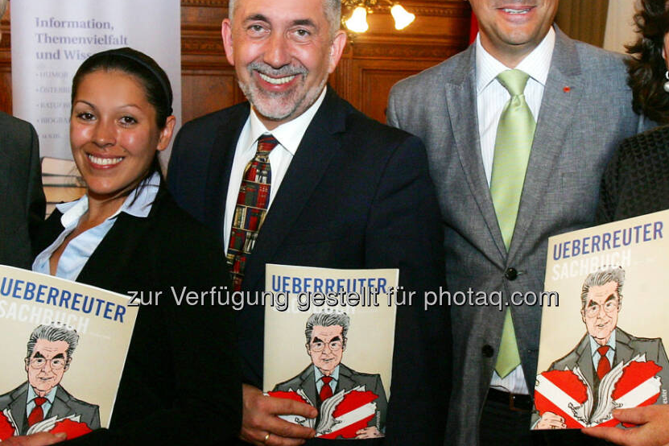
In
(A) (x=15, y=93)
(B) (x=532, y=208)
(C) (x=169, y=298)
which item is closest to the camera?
(C) (x=169, y=298)

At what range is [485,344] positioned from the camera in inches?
69.9

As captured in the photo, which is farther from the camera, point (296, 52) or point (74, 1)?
point (74, 1)

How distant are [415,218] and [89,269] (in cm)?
63

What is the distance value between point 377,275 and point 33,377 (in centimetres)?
62

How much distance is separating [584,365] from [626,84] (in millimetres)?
798

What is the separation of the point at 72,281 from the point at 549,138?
1062 millimetres

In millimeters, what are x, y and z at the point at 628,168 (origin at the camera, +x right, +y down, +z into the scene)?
(583, -108, 1596)

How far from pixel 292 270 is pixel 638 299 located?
602 mm

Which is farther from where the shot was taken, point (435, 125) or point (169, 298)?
point (435, 125)

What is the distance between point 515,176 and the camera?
184 cm

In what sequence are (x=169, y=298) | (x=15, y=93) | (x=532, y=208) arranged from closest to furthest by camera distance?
(x=169, y=298) < (x=532, y=208) < (x=15, y=93)

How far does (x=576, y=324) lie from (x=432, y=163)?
0.68 meters

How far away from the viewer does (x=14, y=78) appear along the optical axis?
3574mm

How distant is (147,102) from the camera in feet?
5.51

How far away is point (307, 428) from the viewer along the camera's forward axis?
1.54m

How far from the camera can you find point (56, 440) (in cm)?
139

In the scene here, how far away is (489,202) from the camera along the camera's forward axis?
181 centimetres

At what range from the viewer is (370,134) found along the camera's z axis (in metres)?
1.70

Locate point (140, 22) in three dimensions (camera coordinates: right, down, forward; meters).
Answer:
(-0.88, -0.91, 3.71)

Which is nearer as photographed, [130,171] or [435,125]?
[130,171]

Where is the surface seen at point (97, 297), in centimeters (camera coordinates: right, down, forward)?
(-40, 13, 138)

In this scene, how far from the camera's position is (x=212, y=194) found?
1786 millimetres
